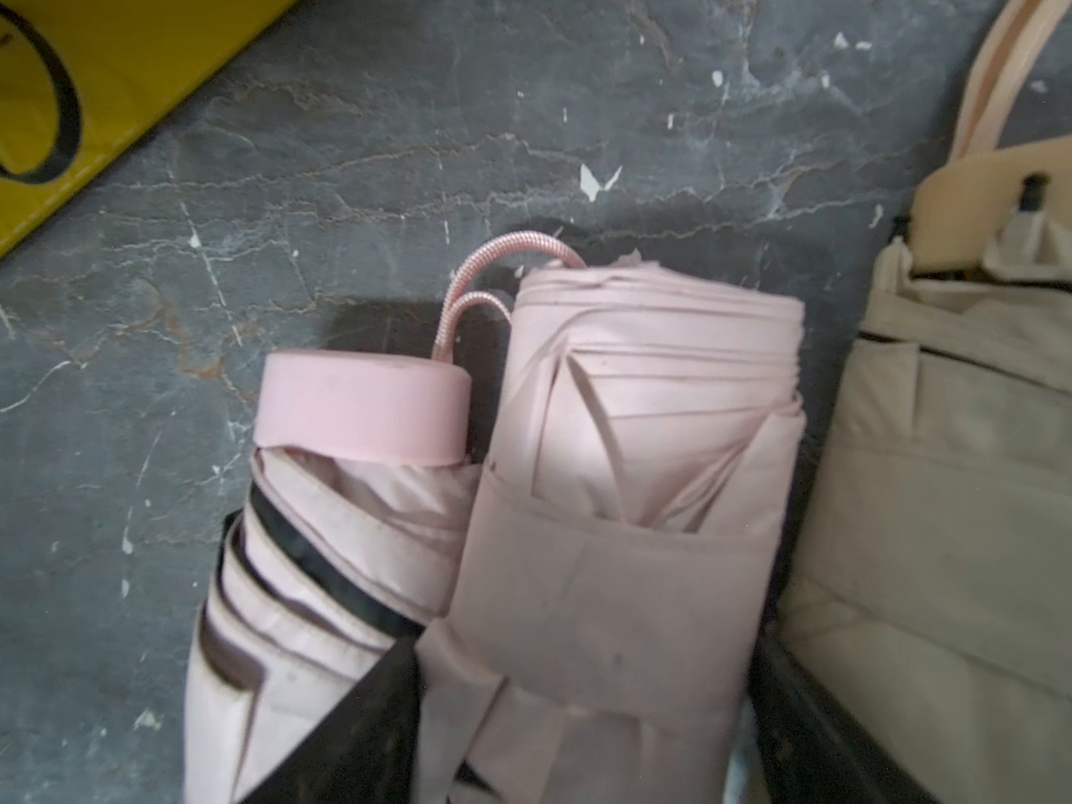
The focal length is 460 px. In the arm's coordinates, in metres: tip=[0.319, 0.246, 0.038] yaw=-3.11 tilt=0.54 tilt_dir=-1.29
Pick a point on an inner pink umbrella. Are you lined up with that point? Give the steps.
Inner pink umbrella: at (645, 484)
Going straight down, the gripper lands at: (598, 658)
Error right in the image ≈ 0.010 m
Error up in the image ≈ 0.036 m
Image right, in the arm's axes = (cos(yaw), sin(yaw)) = (cos(-3.11), sin(-3.11)) = (-1.000, -0.032)
Image up, in the arm's axes = (-sin(yaw), cos(yaw)) = (0.032, -1.000)
Move = error right · image right + error up · image up = 0.010 · (-1.000, -0.032) + 0.036 · (0.032, -1.000) = (-0.009, -0.036) m
New position = tip + move = (0.319, 0.246) + (-0.009, -0.036) = (0.310, 0.210) m
Distance to move = √((-0.009)² + (-0.036)²) = 0.037 m
Lined up (within 0.02 m)? 0.037 ≥ 0.02, so no
